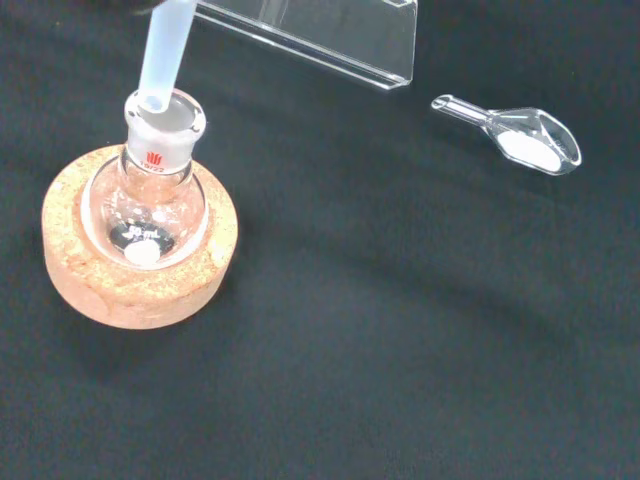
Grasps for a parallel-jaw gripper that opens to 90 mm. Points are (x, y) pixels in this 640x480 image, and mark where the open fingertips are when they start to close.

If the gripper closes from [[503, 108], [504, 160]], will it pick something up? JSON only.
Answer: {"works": true}

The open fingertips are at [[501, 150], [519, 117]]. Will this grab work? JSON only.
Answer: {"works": true}

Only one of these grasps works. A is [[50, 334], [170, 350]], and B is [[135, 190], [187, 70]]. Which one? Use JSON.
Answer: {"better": "B", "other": "slips"}

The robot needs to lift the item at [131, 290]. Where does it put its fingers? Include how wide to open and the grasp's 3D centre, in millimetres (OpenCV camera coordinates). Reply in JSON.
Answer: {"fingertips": [[95, 104], [227, 141]], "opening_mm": 46, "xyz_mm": [-56, -41, 215]}

